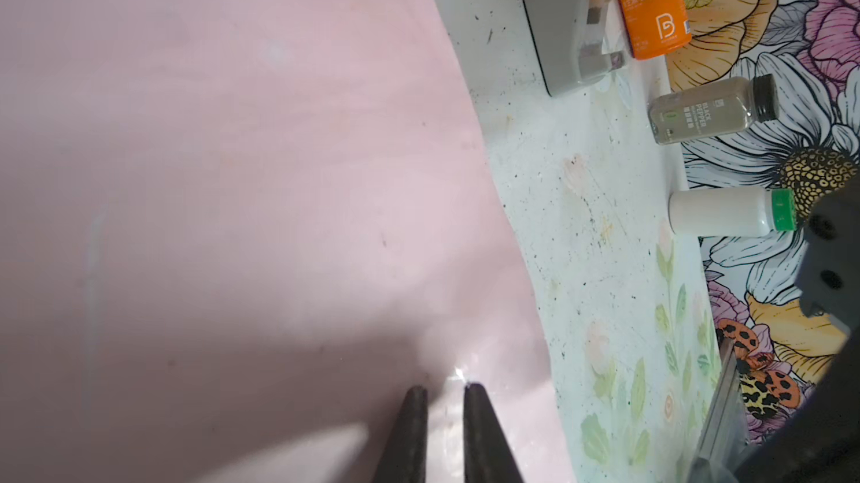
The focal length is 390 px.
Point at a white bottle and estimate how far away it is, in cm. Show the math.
Position in the image: (723, 212)
Edges: (731, 188), (731, 236)
Size in pixels = 236 - 188 = 48 px
Actual size ≈ 4.9 cm
Distance = focal length × actual size / size in pixels = 390 × 4.9 / 48 = 39.8 cm
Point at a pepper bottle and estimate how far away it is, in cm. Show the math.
Position in the image: (710, 112)
Edges: (708, 84), (720, 134)
Size in pixels = √((720 - 708)² + (134 - 84)²) = 51 px
Actual size ≈ 4.9 cm
Distance = focal length × actual size / size in pixels = 390 × 4.9 / 51 = 37.5 cm
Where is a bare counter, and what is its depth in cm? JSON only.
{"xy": [578, 215], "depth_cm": 31.0}
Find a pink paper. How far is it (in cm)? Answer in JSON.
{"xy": [176, 155], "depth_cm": 6.2}
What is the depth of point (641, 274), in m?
0.39
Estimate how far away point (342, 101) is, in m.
0.08
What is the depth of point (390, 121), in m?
0.09
